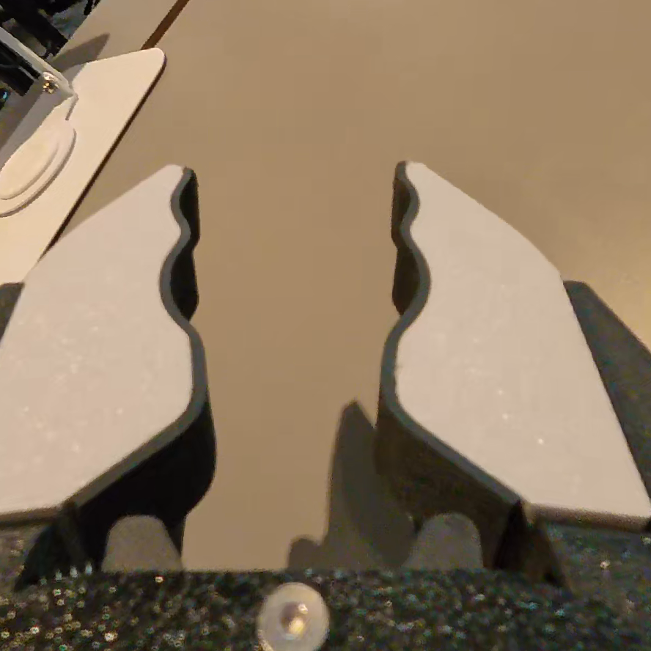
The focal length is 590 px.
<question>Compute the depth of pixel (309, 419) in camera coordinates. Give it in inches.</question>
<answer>8 inches</answer>
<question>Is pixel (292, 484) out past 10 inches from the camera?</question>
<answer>No</answer>
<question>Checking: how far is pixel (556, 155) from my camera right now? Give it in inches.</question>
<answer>8 inches</answer>
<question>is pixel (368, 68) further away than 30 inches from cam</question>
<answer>No</answer>
